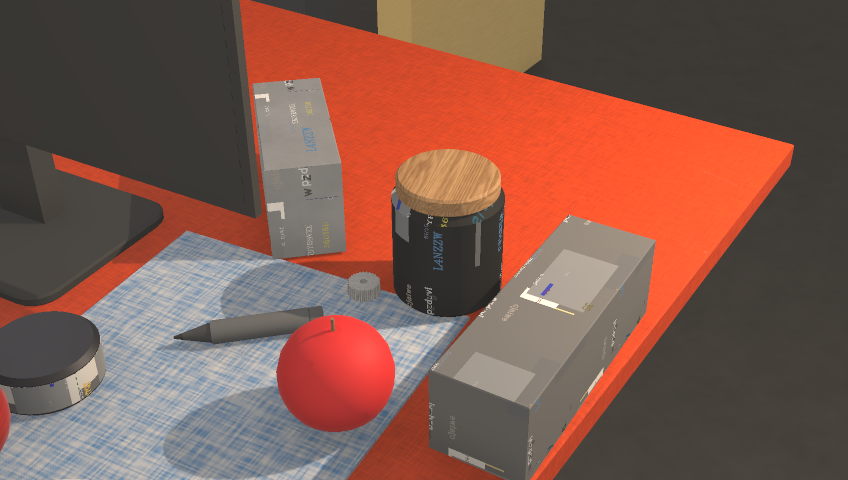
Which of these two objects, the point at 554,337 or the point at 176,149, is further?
the point at 176,149

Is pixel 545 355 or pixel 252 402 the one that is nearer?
pixel 545 355

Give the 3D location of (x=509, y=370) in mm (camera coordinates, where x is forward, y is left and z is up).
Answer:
(709, -56, -86)

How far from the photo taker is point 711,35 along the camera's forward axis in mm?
2947

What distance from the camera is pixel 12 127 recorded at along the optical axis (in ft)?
2.973

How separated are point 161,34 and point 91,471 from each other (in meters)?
0.306

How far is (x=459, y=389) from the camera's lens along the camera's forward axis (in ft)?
2.310

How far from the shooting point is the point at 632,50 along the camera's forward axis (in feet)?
9.410

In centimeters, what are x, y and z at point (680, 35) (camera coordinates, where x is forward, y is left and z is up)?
(294.8, -69.9, 55.7)

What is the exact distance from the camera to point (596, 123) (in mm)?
1145

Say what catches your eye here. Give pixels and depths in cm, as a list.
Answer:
- jar (447, 232): 81.5 cm
- gear (363, 286): 88.3 cm

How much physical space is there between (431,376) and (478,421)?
0.140 feet

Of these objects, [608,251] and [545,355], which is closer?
[545,355]

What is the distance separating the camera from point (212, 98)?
771 mm

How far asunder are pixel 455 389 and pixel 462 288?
0.152 m

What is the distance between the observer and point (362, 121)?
45.38 inches

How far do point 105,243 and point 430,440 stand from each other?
14.63 inches

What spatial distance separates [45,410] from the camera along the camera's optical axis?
0.770m
